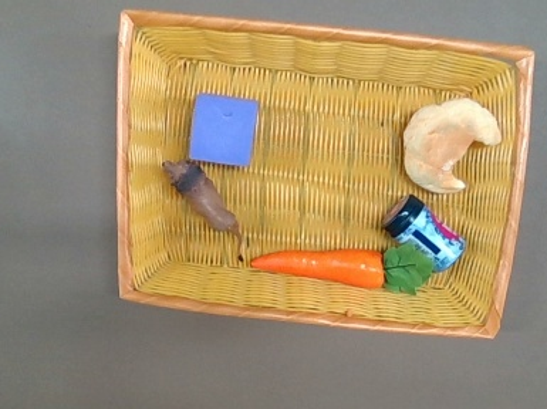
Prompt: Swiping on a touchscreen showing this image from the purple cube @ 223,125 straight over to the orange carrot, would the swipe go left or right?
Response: Right.

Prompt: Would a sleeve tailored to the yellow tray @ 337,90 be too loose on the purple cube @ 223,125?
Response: Yes.

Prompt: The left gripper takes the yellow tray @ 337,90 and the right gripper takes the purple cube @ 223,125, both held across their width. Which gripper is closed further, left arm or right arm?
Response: Right arm.

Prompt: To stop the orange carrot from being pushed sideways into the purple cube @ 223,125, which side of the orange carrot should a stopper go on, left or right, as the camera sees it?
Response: Left.

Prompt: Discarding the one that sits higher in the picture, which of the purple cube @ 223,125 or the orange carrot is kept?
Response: The orange carrot.

